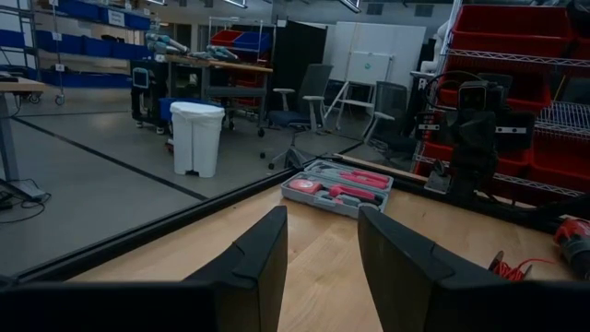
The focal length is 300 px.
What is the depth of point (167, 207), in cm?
211.7
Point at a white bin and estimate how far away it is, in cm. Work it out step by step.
Position in the image: (197, 118)
Opposite edges: (174, 137), (217, 142)
Span in pixels = sqrt((217 - 174)^2 + (142 - 137)^2) = 43 px
Actual span: about 37.3 cm
Depth = focal length * actual span / span in pixels = 300 * 37.3 / 43 = 260.2 cm
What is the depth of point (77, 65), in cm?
511.9
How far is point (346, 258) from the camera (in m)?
0.43
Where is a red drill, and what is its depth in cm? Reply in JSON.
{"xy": [572, 235], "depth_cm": 49.3}
